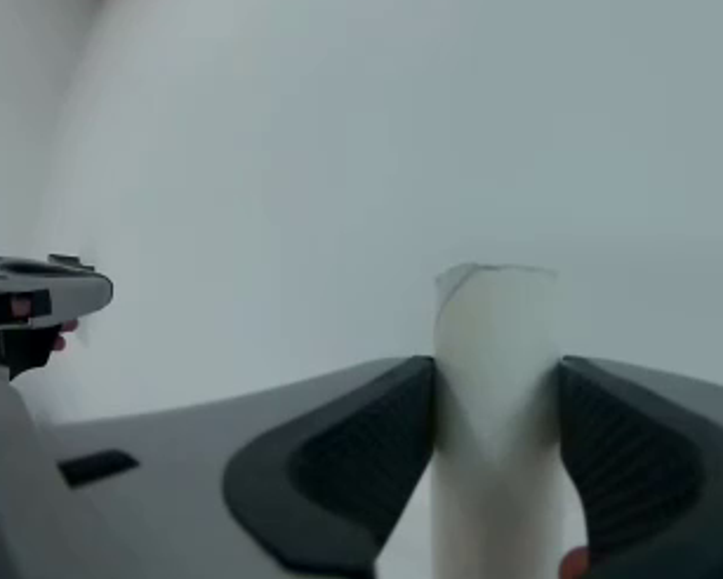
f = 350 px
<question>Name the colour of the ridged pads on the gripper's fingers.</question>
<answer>Black</answer>
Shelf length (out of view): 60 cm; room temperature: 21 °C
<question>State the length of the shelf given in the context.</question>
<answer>60 cm</answer>
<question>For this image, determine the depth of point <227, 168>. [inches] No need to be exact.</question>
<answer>24 in</answer>
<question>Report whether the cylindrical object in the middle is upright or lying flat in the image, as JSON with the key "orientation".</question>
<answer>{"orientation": "upright"}</answer>
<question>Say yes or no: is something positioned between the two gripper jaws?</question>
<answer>Yes, there is.</answer>
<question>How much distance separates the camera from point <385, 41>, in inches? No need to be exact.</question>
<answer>16 in</answer>
